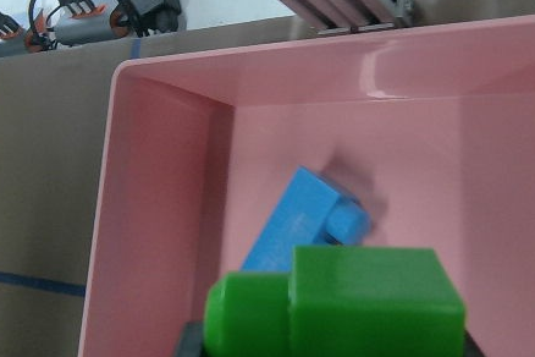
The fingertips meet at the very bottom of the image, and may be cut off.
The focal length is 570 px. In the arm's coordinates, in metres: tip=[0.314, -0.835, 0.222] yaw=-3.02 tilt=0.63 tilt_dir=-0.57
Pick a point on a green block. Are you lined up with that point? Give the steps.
Green block: at (338, 341)
Spot straight below the gripper: (321, 348)
Error right in the image ≈ 0.025 m
Error up in the image ≈ 0.005 m
Image right, in the arm's axes = (cos(yaw), sin(yaw)) = (cos(-3.02), sin(-3.02)) = (-0.993, -0.121)
Image up, in the arm's axes = (-sin(yaw), cos(yaw)) = (0.121, -0.993)
Move = error right × image right + error up × image up = 0.025 × (-0.993, -0.121) + 0.005 × (0.121, -0.993) = (-0.024, -0.008) m
Goal = tip + move = (0.314, -0.835) + (-0.024, -0.008) = (0.290, -0.843) m
Distance to move = √((-0.024)² + (-0.008)²) = 0.025 m
Lined up (within 0.02 m)? 0.025 ≥ 0.02, so no
